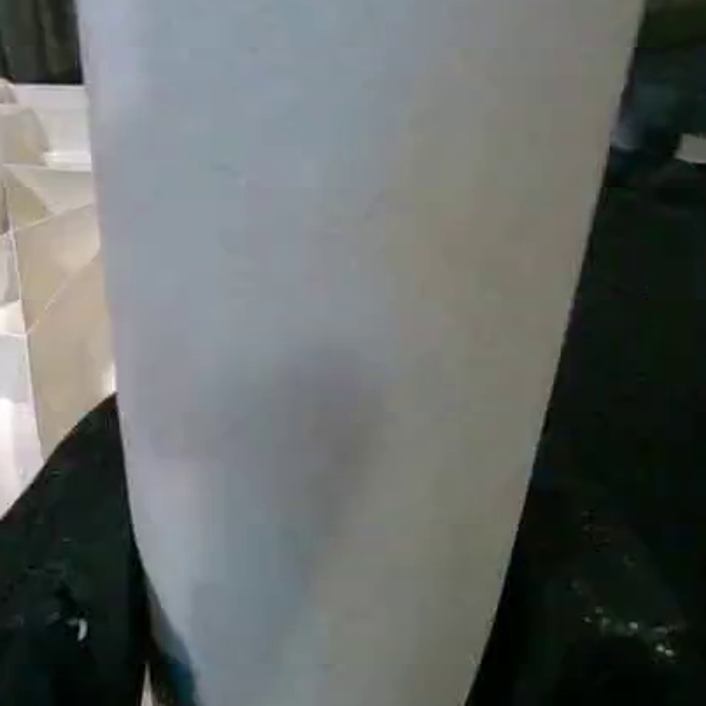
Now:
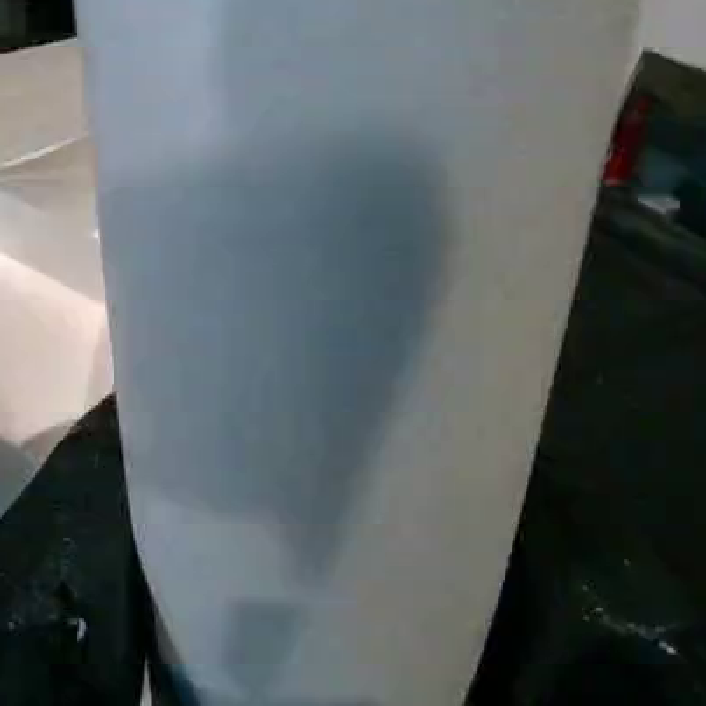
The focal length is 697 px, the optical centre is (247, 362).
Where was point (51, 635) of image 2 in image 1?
on the gripper
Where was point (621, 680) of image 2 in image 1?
on the gripper
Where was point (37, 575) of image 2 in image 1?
on the gripper
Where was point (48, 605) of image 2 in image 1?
on the gripper
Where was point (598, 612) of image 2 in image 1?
on the gripper
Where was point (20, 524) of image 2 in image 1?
on the gripper
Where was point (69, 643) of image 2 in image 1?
on the gripper
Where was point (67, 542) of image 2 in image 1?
on the gripper
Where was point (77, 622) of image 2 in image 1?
on the gripper
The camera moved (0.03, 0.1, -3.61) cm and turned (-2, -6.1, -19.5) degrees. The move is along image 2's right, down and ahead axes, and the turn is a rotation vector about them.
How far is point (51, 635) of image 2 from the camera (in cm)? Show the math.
Match in image 1: it moves with the camera, so can't triangulate
Depth by eye ≈ 6.0 cm
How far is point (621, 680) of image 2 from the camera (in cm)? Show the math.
Match in image 1: it moves with the camera, so can't triangulate
Depth by eye ≈ 6.1 cm
